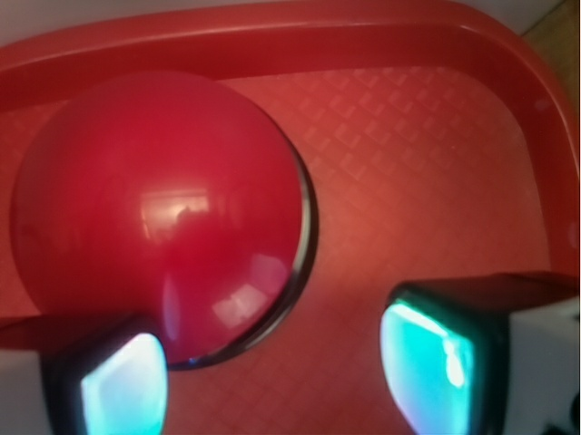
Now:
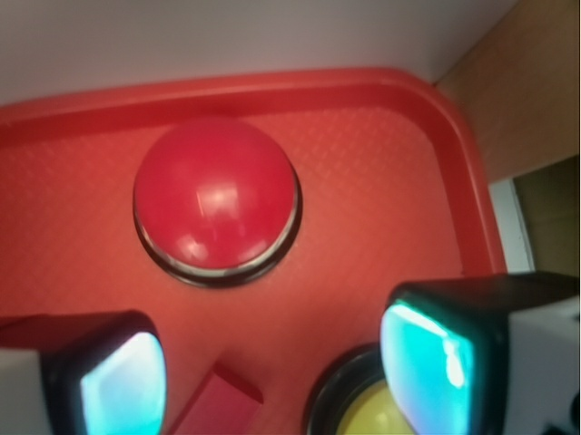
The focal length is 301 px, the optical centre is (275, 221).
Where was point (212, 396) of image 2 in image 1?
out of view
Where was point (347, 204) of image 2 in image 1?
[391, 222]
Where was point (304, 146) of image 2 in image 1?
[323, 126]
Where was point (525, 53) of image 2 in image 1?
out of view
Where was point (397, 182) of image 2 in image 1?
[470, 187]
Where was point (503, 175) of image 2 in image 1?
out of view
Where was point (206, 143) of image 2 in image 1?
[130, 117]
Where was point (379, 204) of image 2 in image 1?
[443, 223]
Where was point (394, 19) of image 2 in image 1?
out of view
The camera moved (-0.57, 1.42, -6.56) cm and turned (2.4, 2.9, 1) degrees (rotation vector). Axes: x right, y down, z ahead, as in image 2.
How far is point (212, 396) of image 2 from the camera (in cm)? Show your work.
Match in image 1: out of view, so can't triangulate
Depth: about 13.4 cm
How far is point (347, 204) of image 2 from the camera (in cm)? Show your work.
Match in image 1: (391, 222)
Lens distortion: small
Corrected for the turn = (391, 222) rotated by (-2.4, -2.9, -1) degrees = (374, 233)
Parallax in y = 233 - 204 = 29 px
Pixels from centre = 233 - 221 = 12 px
Depth = (focal length * move down - pixels from centre * move ahead) / parallax = (301 * 1.42 - 12 * (-6.56)) / 29 = (427.42 - (-78.72)) / 29 = 506.14 / 29 = 17.5 cm
